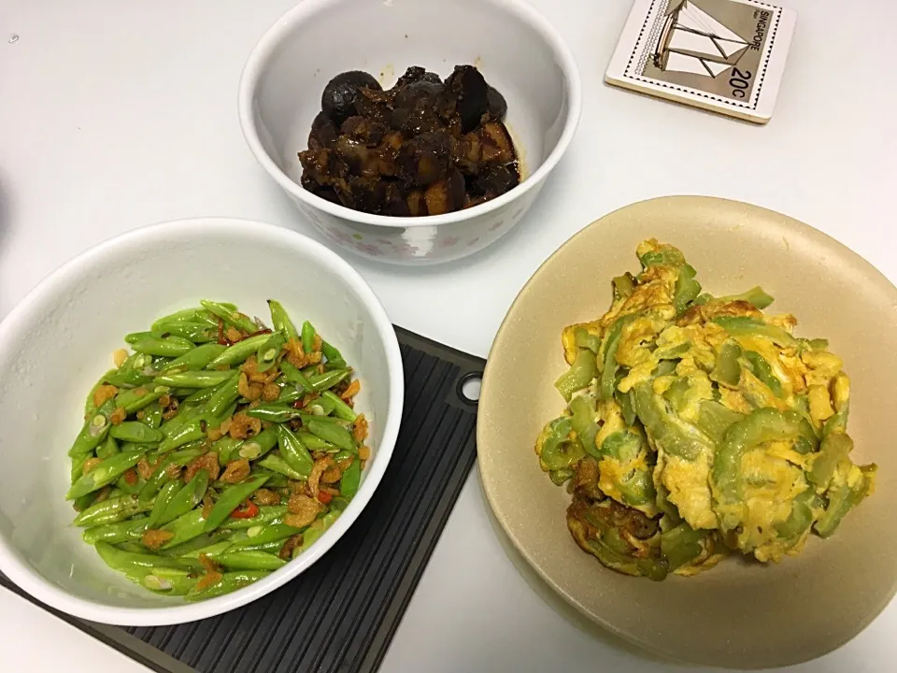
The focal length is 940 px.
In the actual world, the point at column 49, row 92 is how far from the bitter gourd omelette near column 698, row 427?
roughly 50.9 cm
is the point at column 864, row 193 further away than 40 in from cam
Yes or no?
no
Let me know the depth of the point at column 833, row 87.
roughly 65.2 cm
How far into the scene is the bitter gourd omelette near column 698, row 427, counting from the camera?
roughly 45.5 cm
